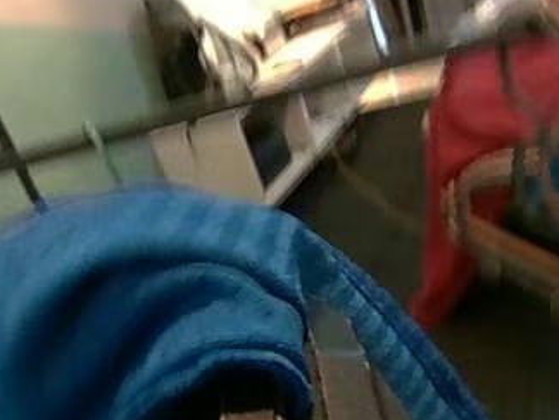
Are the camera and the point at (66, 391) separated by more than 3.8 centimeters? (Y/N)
Y
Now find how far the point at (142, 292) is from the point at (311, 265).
roughly 4 centimeters
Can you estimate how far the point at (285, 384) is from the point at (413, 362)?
5 centimeters
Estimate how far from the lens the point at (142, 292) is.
9 centimeters.
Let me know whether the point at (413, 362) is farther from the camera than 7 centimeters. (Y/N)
Y
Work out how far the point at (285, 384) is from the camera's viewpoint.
8 centimeters.
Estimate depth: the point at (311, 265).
It's roughly 11 centimeters from the lens.
